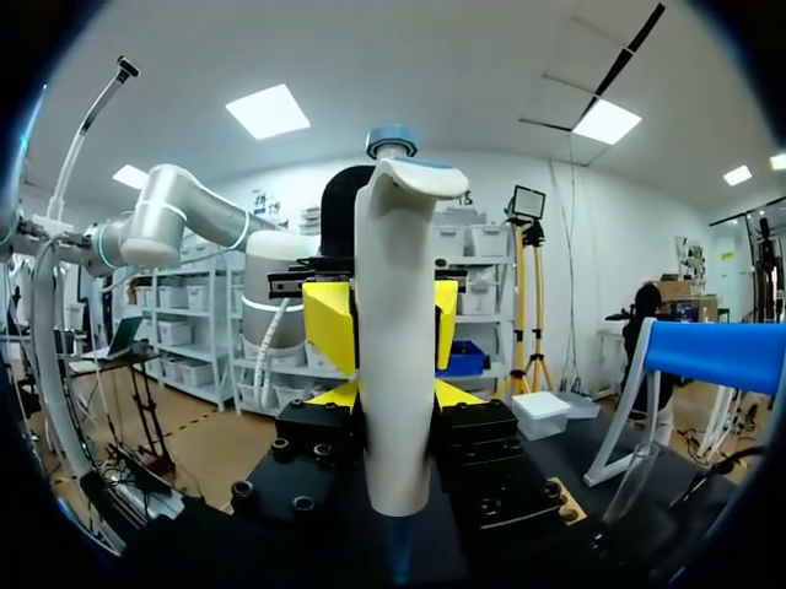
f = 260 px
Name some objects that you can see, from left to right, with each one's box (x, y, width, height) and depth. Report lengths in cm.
white metal shelf: [156, 344, 70, 18]; 200.0 cm
white storage bin: [181, 360, 33, 27]; 200.9 cm
white storage bin: [185, 285, 24, 27]; 191.4 cm
white storage bin: [231, 285, 12, 29]; 192.5 cm
white storage bin: [271, 384, 35, 25]; 185.2 cm
white storage bin: [305, 341, 33, 32]; 183.2 cm
white storage bin: [432, 226, 33, 32]; 186.4 cm
blue plastic bin: [436, 340, 49, 37]; 169.3 cm
white storage bin: [459, 282, 38, 33]; 175.9 cm
white storage bin: [468, 226, 42, 30]; 180.3 cm
yellow tripod: [494, 221, 60, 177]; 160.1 cm
white storage bin: [512, 391, 58, 50]; 43.6 cm
white storage bin: [556, 391, 43, 29]; 46.8 cm

